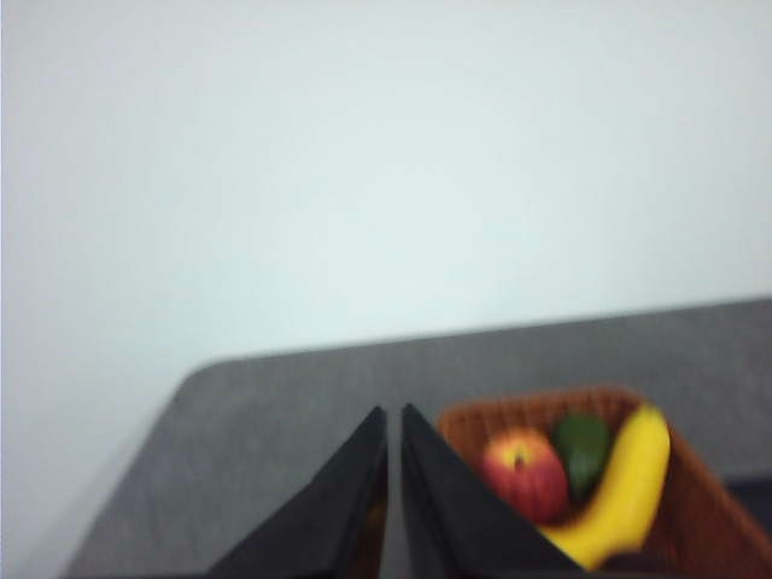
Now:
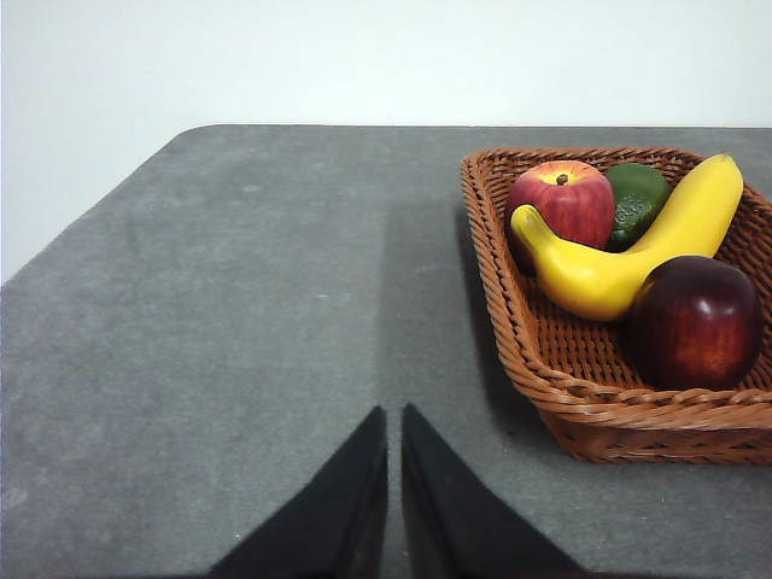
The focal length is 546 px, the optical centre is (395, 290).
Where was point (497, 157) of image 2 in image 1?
[467, 416]
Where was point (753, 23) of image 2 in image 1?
[667, 228]
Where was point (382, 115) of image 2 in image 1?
[363, 335]
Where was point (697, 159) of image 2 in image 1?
[631, 404]
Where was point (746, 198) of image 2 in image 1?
[675, 450]
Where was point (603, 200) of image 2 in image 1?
[555, 479]
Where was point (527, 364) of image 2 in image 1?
out of view
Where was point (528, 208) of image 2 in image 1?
hidden
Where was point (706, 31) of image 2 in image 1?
[628, 240]
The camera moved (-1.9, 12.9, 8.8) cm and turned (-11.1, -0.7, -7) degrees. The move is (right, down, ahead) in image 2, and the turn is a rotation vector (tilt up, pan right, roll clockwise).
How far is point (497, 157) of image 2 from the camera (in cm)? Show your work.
Same point in image 1: (467, 416)
Lens distortion: small
Without the rotation = (467, 416) rotated by (11.1, 0.7, 7) degrees = (463, 316)
Disparity in y = 316 - 157 = 159 px
Pixels from centre = 316 - 290 = 26 px
Depth = (focal length * move down - pixels from centre * move ahead) / disparity = (546 * 12.9 - 26 * 8.8) / 159 = (7043.4 - 228.8) / 159 = 6814.6 / 159 = 42.9 cm
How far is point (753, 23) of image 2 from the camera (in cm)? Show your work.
Same point in image 1: (667, 228)
Lens distortion: small
Without the rotation = (667, 228) rotated by (11.1, 0.7, 7) degrees = (698, 153)
Disparity in y = 153 - 23 = 130 px
Pixels from centre = 153 - 290 = -137 px
Depth = (focal length * move down - pixels from centre * move ahead) / disparity = (546 * 12.9 - (-137) * 8.8) / 130 = (7043.4 - (-1205.6)) / 130 = 8249 / 130 = 63.5 cm
